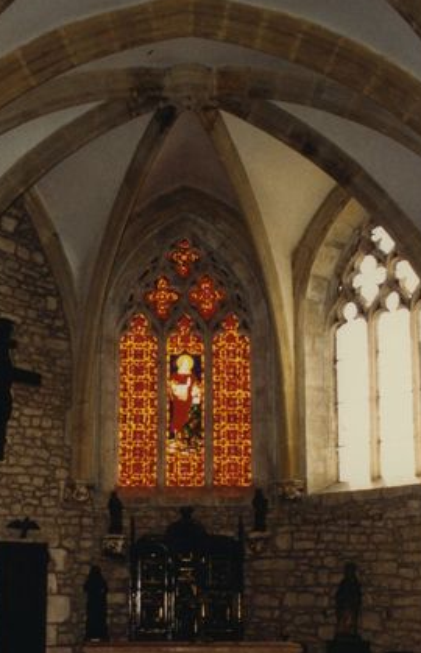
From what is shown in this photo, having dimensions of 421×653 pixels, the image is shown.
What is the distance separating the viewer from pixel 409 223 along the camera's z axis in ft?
38.7

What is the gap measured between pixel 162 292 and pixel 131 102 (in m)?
3.48

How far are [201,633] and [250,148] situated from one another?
5.93 m

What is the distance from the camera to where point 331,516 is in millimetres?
12699

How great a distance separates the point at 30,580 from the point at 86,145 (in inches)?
208

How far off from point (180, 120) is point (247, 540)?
5.30 meters

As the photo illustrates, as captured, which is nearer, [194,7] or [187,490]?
[194,7]

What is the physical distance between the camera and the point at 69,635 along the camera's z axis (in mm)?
12488

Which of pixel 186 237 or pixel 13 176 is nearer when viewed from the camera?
pixel 13 176

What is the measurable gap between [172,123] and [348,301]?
3.29m

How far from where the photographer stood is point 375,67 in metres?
9.56

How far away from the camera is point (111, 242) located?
13139 mm

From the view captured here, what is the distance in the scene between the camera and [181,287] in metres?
14.4

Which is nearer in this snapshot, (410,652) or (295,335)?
(410,652)

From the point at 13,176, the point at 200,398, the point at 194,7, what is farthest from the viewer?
the point at 200,398

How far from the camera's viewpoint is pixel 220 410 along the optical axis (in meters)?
13.9

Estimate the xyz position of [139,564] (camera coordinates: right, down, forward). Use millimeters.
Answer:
(-880, 2967, 12665)

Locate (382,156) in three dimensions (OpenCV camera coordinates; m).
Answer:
(1.89, -1.86, 11.55)

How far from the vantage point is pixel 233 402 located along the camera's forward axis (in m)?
14.0

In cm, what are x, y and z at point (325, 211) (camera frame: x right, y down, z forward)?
(145, -146, 1328)

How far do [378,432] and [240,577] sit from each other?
2480 mm

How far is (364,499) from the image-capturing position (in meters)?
12.4

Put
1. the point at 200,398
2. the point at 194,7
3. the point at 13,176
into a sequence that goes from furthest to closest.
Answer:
the point at 200,398
the point at 13,176
the point at 194,7
